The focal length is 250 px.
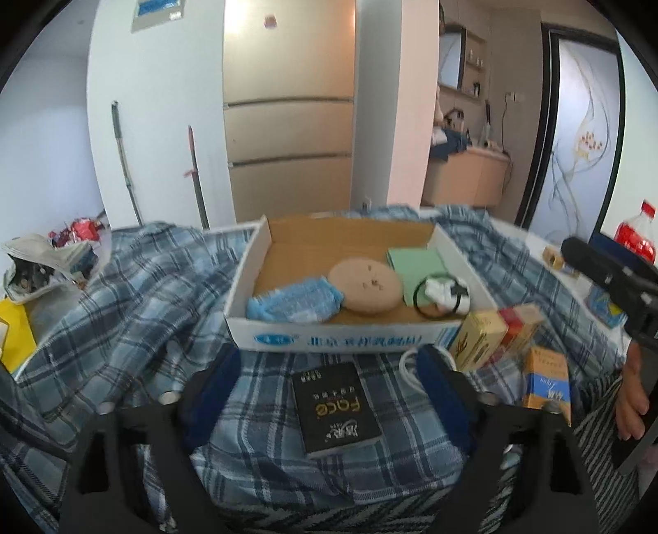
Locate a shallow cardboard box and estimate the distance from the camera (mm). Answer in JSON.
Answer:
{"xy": [329, 339], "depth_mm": 191}

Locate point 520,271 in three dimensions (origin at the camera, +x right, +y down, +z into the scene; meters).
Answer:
(0.271, -0.008, 0.283)

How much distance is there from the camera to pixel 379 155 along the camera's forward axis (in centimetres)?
125.2

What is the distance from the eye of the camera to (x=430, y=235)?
13.22 inches

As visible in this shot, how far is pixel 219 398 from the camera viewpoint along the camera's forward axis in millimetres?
82

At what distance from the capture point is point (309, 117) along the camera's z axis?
33.36 inches

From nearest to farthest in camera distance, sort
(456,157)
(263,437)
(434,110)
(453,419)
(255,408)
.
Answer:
(453,419) < (263,437) < (255,408) < (434,110) < (456,157)

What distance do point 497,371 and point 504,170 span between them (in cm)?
182.1

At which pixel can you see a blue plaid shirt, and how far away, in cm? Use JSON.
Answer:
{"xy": [136, 304], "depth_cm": 20.8}

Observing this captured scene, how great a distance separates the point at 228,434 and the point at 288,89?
102.8cm

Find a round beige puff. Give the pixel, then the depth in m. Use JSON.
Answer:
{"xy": [366, 286], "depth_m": 0.256}

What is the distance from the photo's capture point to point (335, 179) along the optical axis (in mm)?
1039

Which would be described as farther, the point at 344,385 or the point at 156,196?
the point at 156,196

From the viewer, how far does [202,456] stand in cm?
11.8

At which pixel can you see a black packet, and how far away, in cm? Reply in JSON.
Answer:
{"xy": [335, 411], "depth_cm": 14.6}

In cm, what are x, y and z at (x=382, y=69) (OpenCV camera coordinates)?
(28.0, -109.2, 97.2)

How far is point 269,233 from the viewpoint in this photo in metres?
0.324

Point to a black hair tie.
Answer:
(442, 296)

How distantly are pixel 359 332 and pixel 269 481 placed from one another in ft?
0.408

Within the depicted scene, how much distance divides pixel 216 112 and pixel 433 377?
1.527m

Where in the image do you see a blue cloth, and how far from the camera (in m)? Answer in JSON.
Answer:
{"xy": [294, 304], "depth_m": 0.219}

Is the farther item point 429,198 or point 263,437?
point 429,198

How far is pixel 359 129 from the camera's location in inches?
53.96
